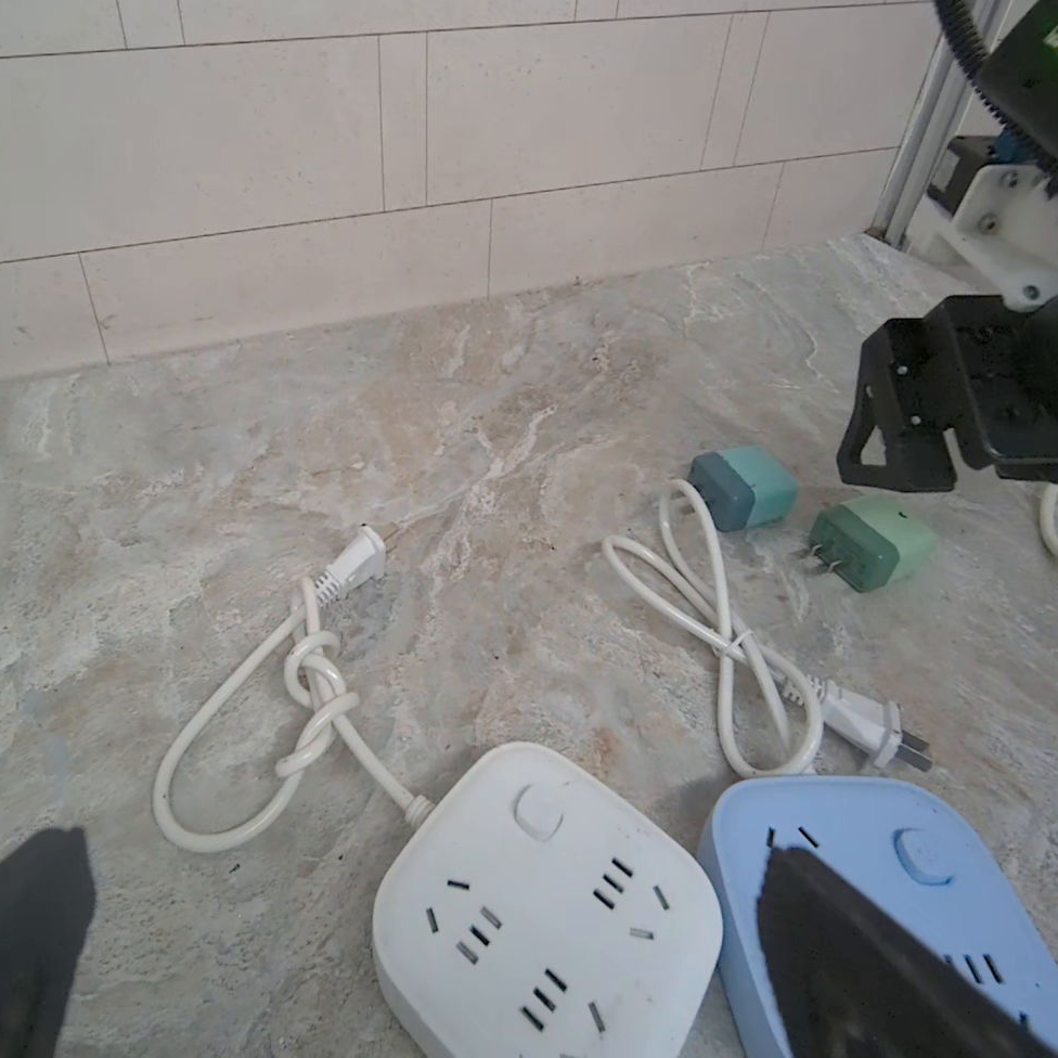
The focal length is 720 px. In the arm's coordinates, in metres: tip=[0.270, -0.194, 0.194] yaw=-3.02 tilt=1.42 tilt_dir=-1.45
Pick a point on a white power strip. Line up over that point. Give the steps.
White power strip: pixel (544, 911)
Going straight down, the gripper lands: below the image
Gap right in the image ≈ 0.042 m
Gap up in the image ≈ 0.065 m
Image right, in the arm's axes = (cos(yaw), sin(yaw)) = (cos(-3.02), sin(-3.02)) = (-0.993, -0.121)
Image up, in the arm's axes = (-sin(yaw), cos(yaw)) = (0.121, -0.993)
Move = gap right × image right + gap up × image up = 0.042 × (-0.993, -0.121) + 0.065 × (0.121, -0.993) = (-0.034, -0.070) m
Target = tip + move = (0.270, -0.194) + (-0.034, -0.070) = (0.236, -0.264) m
Distance to move = √((-0.034)² + (-0.070)²) = 0.078 m
Lined up to begin with (within 0.02 m)? 0.078 ≥ 0.02, so no
